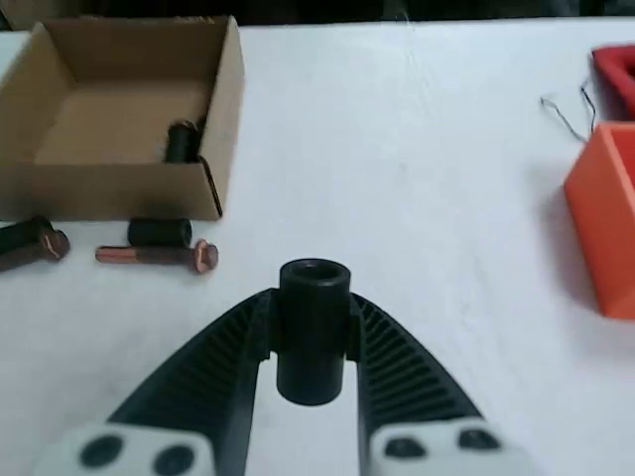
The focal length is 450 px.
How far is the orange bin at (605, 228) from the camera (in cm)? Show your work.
Real size ~ 11.0 cm
Edges: (599, 124), (599, 309)
Size in pixels = 309 - 124 = 185 px
Depth = focal length * real size / size in pixels = 450 * 11.0 / 185 = 26.8 cm
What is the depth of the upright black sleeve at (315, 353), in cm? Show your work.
Real size ~ 4.4 cm
Edges: (312, 406), (323, 259)
Size in pixels = sqrt((323 - 312)**2 + (406 - 259)**2) = 147 px
Depth = focal length * real size / size in pixels = 450 * 4.4 / 147 = 13.5 cm
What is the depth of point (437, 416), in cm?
8.4
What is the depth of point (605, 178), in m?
0.258
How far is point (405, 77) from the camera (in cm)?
37.6
